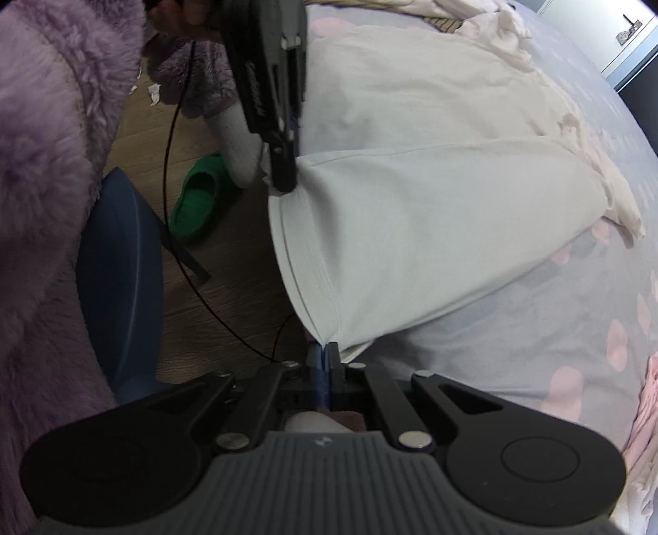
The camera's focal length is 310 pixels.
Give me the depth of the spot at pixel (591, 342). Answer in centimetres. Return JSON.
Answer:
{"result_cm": 27.1}
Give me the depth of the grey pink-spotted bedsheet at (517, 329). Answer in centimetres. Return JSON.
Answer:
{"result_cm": 24.8}
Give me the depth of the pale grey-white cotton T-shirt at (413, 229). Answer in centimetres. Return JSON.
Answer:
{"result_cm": 24.2}
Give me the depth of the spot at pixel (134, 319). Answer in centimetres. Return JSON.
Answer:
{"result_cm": 20.8}
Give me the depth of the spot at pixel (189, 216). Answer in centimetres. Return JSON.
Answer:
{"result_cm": 69.6}
